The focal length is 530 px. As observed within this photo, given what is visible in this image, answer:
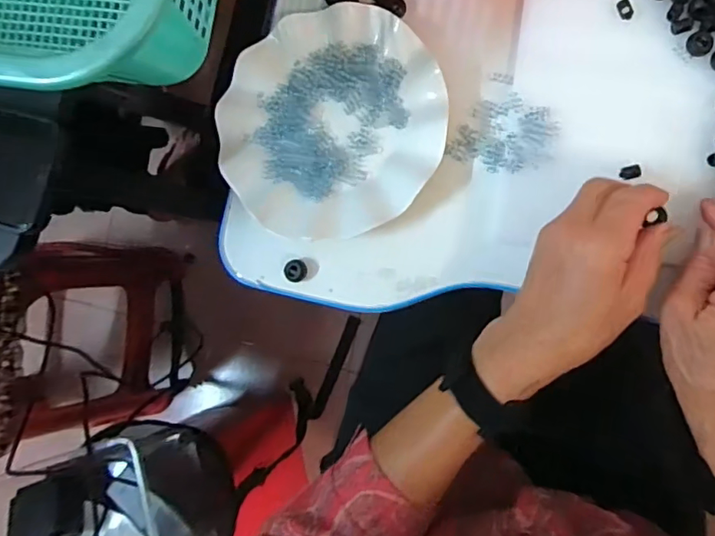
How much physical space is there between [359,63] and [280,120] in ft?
0.260

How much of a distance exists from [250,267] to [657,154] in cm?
33.0

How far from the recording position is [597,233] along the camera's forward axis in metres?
0.293

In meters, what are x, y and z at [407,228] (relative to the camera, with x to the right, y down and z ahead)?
(0.040, -0.032, 0.408)

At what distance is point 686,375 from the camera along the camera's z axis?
31.7 cm

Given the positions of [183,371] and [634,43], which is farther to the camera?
[183,371]

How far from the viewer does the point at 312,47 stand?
425 millimetres

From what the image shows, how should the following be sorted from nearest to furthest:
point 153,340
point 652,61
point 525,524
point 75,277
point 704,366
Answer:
point 704,366, point 652,61, point 525,524, point 75,277, point 153,340

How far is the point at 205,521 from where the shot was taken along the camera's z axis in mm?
844

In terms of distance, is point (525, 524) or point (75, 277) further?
point (75, 277)

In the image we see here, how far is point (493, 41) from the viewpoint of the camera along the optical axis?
15.82 inches

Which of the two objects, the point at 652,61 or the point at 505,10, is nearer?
the point at 652,61

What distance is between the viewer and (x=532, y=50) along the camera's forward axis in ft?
1.257

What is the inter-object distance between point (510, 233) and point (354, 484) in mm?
206

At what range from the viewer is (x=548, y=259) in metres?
0.305

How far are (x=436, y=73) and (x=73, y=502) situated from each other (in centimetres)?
78.7

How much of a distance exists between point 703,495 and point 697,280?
0.222 m

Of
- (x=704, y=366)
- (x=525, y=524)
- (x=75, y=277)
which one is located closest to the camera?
(x=704, y=366)

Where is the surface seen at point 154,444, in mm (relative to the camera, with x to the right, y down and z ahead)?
(-285, 247, 837)

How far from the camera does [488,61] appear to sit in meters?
0.403

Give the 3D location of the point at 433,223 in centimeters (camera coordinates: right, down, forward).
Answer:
(6.0, -3.6, 40.8)

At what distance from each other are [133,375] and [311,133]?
2.790 ft

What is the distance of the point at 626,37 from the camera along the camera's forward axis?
0.362 metres
